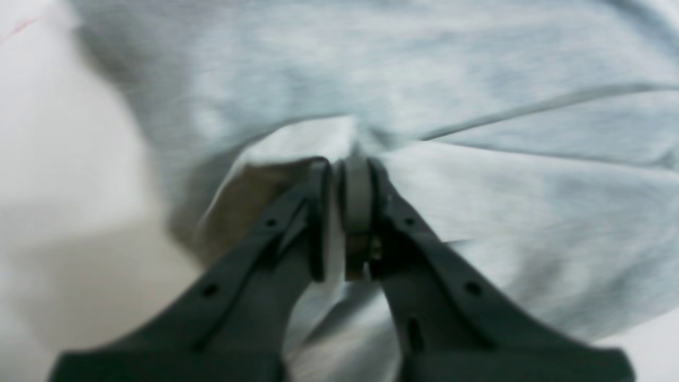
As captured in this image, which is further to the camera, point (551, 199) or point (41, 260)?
point (41, 260)

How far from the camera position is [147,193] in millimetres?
176

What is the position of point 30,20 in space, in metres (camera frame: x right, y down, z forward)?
(-0.199, -0.110, 0.177)

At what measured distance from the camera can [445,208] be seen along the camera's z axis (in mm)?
139

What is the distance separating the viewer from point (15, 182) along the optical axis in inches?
7.13

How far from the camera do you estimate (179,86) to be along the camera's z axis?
0.523ft

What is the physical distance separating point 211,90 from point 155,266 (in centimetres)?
11.4

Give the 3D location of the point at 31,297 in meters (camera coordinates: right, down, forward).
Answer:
(-0.209, 0.069, 0.188)

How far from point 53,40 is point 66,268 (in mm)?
143

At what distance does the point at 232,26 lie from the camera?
0.16 m

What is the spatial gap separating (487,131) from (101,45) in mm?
222

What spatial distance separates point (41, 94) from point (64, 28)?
4.3 centimetres

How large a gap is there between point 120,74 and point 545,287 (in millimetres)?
259

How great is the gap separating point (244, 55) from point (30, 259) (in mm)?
195

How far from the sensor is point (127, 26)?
0.16 meters

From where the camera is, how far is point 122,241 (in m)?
0.18

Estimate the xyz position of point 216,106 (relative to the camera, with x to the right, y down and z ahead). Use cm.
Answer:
(-6.9, -4.7, 15.3)

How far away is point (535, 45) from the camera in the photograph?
0.14 metres

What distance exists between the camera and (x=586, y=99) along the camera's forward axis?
137 millimetres
